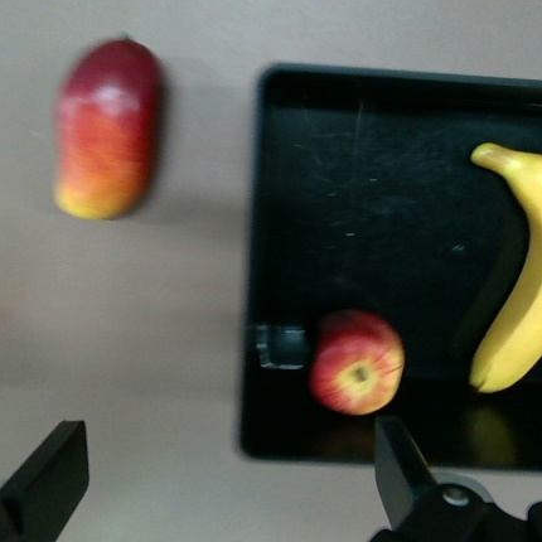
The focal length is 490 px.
Prompt: Imagine a barrier running down the left edge of the frame. Which would be nearer to it sideways, the mango or the apple?
(1) the apple (2) the mango
Response: (2) the mango

Prompt: From the camera's view, which way, right or left, would the apple need to slide to meet the gripper?
(1) left (2) right
Response: (1) left

Prompt: To get rid of the mango with a single half-width crop, which side should I cut away, left or right?
(1) left (2) right
Response: (1) left

